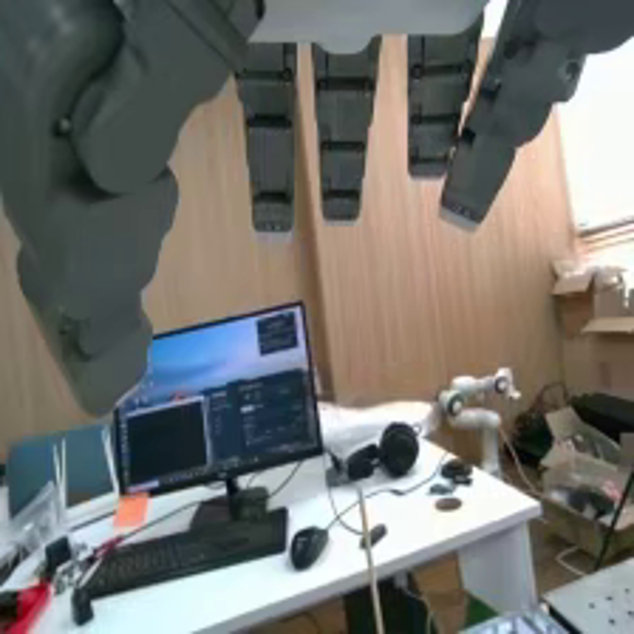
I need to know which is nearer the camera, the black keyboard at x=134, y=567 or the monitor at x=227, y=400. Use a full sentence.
Out of the black keyboard at x=134, y=567 and the monitor at x=227, y=400, closest to the camera is the black keyboard.
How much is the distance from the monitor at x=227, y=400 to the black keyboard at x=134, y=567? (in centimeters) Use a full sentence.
Measured point to point, the monitor at x=227, y=400 and the black keyboard at x=134, y=567 are 35.9 cm apart.
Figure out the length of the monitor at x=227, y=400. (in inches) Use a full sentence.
Based on the photo, the length of the monitor at x=227, y=400 is estimated at 20.9 in.
